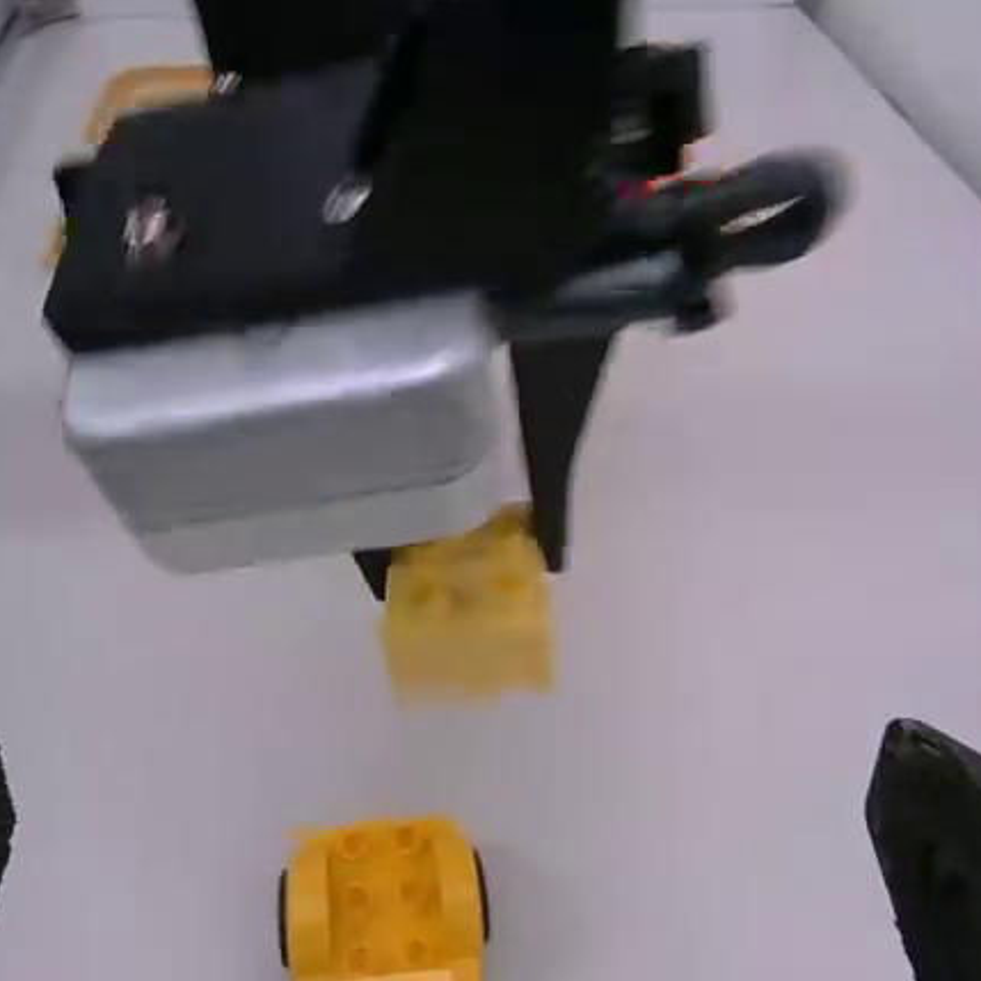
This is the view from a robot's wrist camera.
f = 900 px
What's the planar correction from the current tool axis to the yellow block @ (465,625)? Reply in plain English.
You'd move 6 mm right and 35 mm down.
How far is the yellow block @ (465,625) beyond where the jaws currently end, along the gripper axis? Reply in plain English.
I'd say 72 mm.
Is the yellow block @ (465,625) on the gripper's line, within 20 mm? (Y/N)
N
